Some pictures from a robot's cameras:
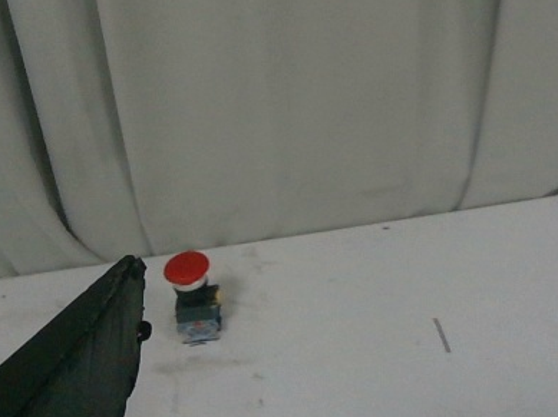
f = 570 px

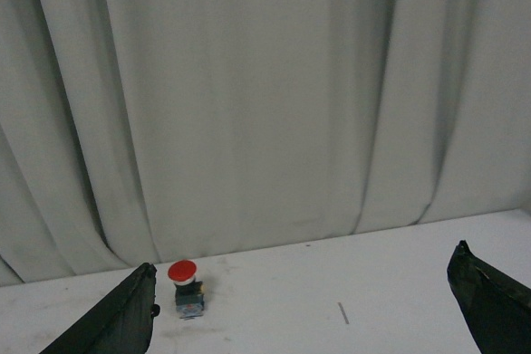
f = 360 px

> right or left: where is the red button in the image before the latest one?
left
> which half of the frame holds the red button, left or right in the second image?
left
